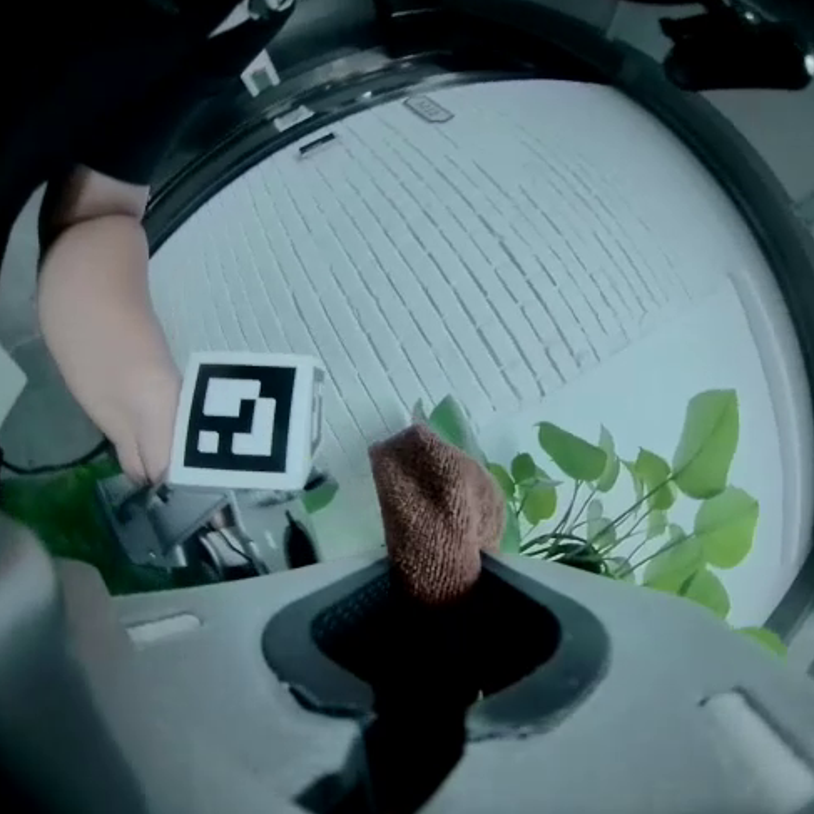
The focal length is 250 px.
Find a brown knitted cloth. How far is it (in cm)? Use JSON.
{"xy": [437, 503], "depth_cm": 9.0}
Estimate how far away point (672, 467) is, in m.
0.268
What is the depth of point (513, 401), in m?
0.604
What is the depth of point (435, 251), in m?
0.605
